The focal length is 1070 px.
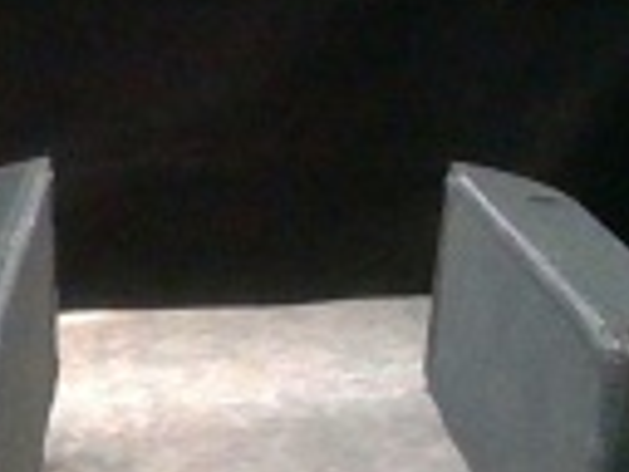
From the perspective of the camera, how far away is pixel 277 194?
55.69 inches

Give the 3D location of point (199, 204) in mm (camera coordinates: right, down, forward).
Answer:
(-153, -42, 1382)

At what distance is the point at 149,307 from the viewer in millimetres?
1476

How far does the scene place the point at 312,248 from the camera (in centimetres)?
149.1

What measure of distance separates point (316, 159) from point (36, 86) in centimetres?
38.1

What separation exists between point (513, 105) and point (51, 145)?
59.6 centimetres

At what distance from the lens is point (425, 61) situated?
53.08 inches

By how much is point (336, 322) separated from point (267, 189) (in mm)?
284

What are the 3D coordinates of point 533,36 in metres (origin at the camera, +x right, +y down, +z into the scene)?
(0.262, -0.246, 1.368)

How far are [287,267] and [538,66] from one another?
1.380 ft

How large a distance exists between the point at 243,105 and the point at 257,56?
0.07 metres

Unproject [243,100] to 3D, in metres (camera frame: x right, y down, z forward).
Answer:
(-0.090, -0.166, 1.307)

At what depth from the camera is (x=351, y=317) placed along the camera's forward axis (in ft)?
5.24

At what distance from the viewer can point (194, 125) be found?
1305mm

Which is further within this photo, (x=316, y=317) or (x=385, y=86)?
(x=316, y=317)

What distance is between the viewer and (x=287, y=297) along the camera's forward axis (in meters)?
1.54

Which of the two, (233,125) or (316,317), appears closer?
(233,125)

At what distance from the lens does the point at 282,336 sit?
158.5 cm

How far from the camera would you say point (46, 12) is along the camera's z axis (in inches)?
45.31

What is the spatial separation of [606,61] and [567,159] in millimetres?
149
